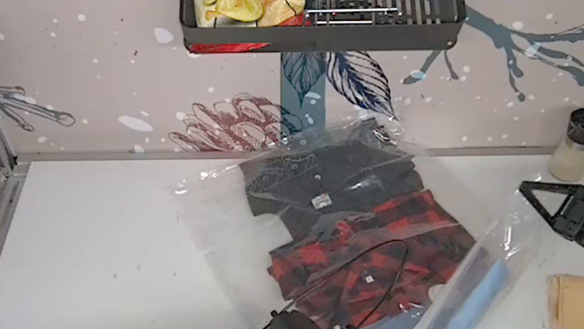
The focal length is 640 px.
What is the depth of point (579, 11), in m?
1.088
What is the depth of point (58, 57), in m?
1.130
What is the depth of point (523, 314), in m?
1.014
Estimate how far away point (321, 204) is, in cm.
114.2
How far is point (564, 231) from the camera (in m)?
0.787
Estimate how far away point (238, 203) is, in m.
1.164
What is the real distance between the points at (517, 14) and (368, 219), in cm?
42.9
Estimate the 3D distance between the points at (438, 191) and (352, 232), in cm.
18.9
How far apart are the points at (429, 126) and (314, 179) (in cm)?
26.1
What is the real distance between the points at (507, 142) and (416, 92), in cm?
22.1
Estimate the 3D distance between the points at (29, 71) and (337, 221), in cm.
61.2
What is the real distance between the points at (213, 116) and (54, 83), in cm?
29.5
